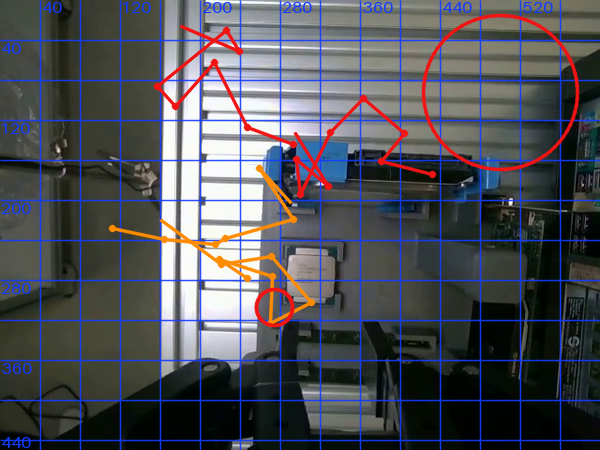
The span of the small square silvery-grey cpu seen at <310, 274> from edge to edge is 4.2 centimetres.
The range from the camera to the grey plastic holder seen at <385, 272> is 34.0 centimetres.
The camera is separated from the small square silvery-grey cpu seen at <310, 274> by 32.7 centimetres.
